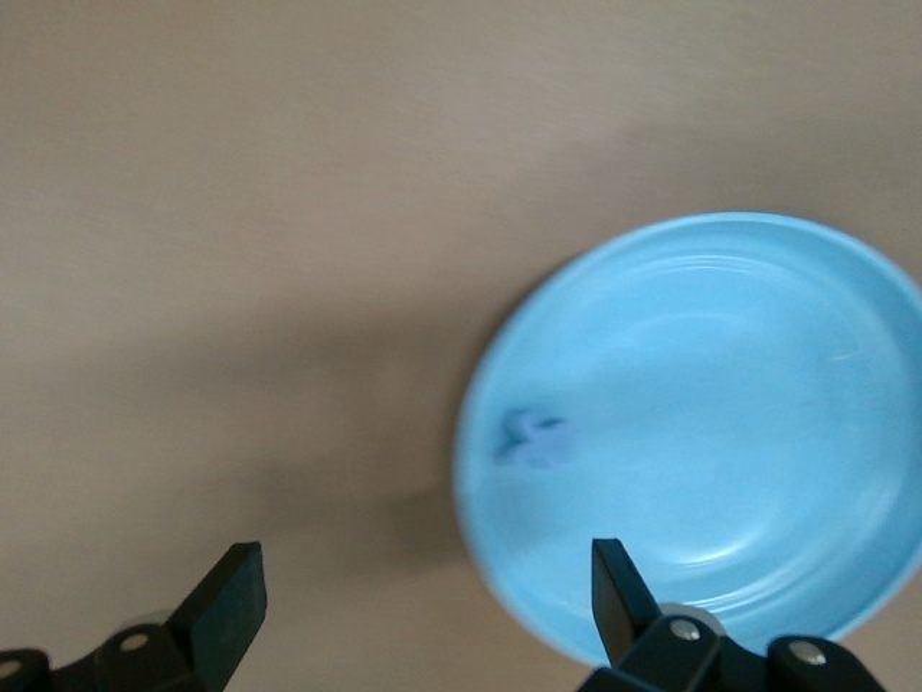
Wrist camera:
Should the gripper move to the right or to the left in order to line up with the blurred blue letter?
right
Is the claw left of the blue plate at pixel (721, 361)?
yes
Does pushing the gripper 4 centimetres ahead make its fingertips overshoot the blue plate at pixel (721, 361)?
no
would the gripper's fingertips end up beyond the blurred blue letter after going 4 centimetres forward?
no
